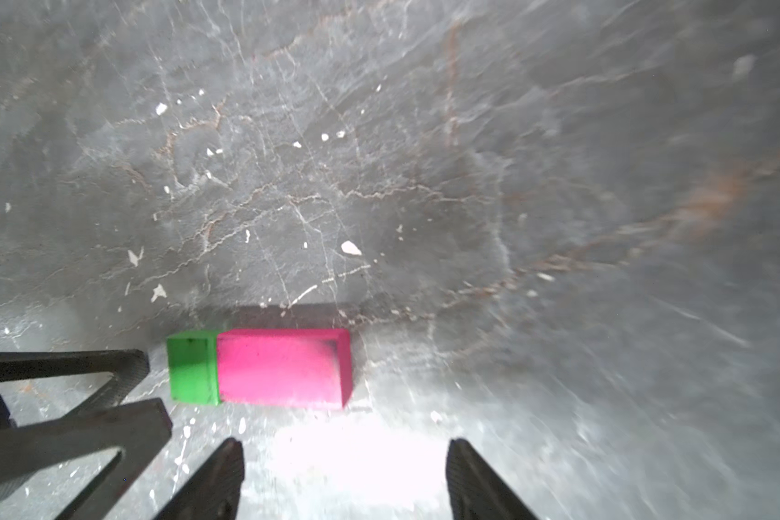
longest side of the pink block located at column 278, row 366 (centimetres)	6.1
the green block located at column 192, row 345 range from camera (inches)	5.7
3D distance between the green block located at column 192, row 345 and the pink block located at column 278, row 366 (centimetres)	4.5
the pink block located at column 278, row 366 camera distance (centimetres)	13.1
